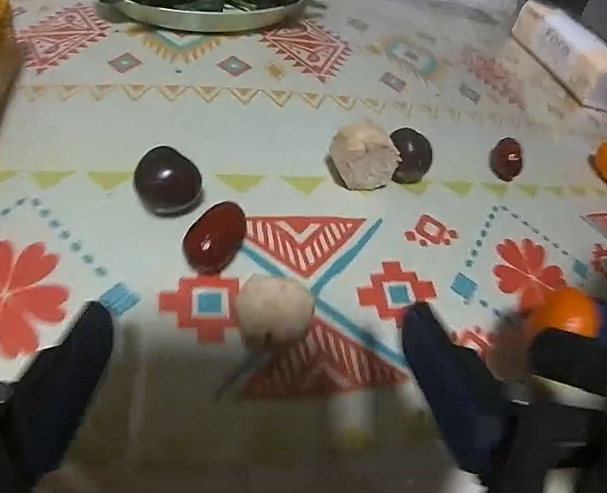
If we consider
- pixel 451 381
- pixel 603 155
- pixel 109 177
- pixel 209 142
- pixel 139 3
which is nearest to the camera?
pixel 451 381

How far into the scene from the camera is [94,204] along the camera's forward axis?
165mm

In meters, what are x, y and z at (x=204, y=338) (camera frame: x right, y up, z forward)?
(-0.035, -0.034, 0.146)

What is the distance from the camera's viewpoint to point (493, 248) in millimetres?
206

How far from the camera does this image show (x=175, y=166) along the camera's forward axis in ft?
0.522

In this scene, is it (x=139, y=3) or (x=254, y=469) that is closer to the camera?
(x=254, y=469)

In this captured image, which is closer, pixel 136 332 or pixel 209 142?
pixel 136 332

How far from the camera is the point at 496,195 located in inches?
9.13

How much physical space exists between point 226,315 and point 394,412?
0.074 metres

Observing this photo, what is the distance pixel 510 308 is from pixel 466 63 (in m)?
0.249

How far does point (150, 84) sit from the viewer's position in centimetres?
21.9

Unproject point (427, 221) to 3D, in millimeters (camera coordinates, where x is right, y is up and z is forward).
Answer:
(64, 11, 205)

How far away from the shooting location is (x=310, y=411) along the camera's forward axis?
0.460ft

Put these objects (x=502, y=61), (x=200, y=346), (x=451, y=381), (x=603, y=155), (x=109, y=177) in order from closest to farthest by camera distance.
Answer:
1. (x=451, y=381)
2. (x=200, y=346)
3. (x=109, y=177)
4. (x=603, y=155)
5. (x=502, y=61)

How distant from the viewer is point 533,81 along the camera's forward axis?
0.357 m

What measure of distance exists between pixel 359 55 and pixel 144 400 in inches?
10.85

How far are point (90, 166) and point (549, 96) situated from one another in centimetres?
40.8

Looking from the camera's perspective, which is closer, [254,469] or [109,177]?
[254,469]

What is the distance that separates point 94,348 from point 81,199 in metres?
0.099

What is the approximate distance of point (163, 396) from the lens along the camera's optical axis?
0.427 feet

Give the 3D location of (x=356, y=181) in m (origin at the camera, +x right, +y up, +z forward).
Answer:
(0.026, 0.031, 0.200)

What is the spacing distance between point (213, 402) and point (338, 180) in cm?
12.4

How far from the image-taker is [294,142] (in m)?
0.217
